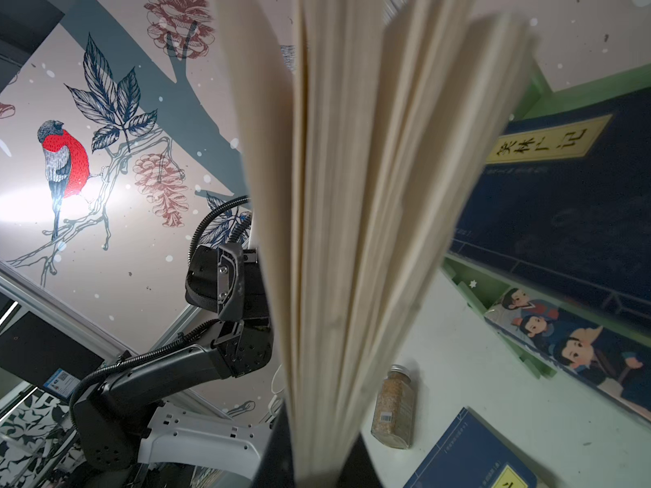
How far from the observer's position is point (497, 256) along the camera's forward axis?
0.194 meters

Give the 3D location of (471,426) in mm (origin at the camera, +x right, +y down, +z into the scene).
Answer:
(204, 240, 399)

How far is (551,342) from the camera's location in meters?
0.263

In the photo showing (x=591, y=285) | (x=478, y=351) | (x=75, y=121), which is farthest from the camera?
(x=75, y=121)

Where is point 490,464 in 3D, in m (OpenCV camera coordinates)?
(0.204, 0.256, 0.354)

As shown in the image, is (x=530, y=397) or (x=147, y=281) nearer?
(x=530, y=397)

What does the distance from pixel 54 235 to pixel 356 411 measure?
838 millimetres

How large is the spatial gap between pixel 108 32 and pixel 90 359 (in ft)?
2.551

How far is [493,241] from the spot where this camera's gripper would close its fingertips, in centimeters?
17.4

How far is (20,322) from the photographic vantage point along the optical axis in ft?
2.219

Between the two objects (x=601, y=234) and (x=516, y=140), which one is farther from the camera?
(x=516, y=140)

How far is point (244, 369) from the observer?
1.156 ft

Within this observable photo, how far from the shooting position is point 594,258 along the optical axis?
14.6 centimetres

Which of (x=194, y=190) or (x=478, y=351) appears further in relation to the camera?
(x=194, y=190)

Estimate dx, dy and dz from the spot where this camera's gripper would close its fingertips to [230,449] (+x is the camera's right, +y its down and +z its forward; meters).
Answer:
(-0.139, 0.242, 0.320)

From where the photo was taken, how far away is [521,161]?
22.6cm

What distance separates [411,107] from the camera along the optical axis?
58 millimetres

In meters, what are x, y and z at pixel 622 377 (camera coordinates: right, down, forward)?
(0.219, 0.093, 0.214)

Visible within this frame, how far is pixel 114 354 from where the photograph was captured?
662 mm

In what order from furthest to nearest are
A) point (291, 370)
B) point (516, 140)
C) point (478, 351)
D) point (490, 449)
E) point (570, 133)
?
point (478, 351) > point (490, 449) > point (516, 140) > point (570, 133) > point (291, 370)

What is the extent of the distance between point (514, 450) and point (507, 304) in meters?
0.185

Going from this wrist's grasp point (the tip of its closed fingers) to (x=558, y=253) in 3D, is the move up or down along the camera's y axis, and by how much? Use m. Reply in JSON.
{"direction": "up", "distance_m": 0.044}

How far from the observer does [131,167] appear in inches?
24.16

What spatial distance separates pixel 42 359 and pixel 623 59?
1.336 metres

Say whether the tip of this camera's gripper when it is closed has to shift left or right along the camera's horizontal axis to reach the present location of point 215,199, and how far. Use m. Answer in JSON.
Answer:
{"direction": "left", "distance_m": 0.266}

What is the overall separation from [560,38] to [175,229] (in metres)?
0.833

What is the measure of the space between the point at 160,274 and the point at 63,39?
0.503 metres
